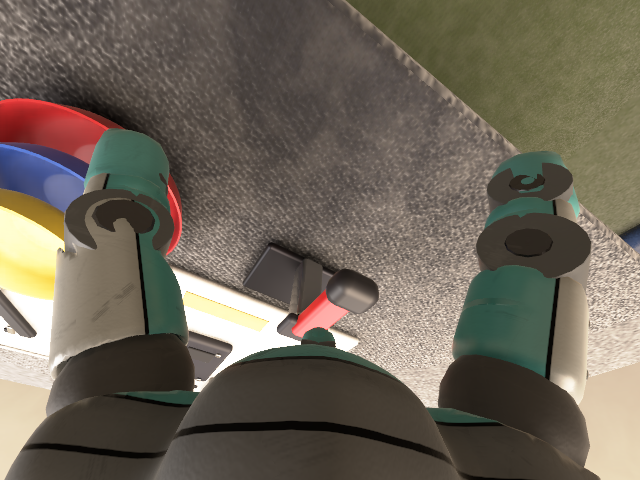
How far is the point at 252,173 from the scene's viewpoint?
29.6 cm

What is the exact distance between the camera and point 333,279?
231 millimetres

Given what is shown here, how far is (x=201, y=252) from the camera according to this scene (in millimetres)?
380

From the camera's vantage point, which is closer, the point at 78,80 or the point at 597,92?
the point at 78,80

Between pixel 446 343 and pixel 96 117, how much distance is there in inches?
23.19

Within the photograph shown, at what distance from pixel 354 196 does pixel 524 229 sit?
0.244 m

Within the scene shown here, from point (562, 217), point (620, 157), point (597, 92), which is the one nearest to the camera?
point (562, 217)

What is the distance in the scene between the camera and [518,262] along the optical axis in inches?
2.57

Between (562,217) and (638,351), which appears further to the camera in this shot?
(638,351)

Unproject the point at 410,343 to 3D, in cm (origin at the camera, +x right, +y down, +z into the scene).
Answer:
(17.2, 19.6, 51.2)

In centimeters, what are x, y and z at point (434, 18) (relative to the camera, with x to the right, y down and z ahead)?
(31.7, -61.3, 74.7)

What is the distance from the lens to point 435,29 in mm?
762

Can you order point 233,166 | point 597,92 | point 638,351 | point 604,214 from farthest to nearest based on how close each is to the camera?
point 604,214 > point 597,92 > point 638,351 > point 233,166

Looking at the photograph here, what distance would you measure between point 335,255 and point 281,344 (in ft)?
0.790

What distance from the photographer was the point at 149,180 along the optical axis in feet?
0.277

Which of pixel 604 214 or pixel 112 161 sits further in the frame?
pixel 604 214

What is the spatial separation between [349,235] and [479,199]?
15.3cm

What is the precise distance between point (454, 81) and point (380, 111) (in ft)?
2.598

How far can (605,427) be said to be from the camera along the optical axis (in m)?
1.452

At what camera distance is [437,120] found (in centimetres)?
25.1

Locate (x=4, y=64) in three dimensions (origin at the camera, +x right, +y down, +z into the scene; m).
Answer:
(-0.279, -0.155, 0.239)

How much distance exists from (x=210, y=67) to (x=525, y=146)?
1.117m

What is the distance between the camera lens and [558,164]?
85 mm
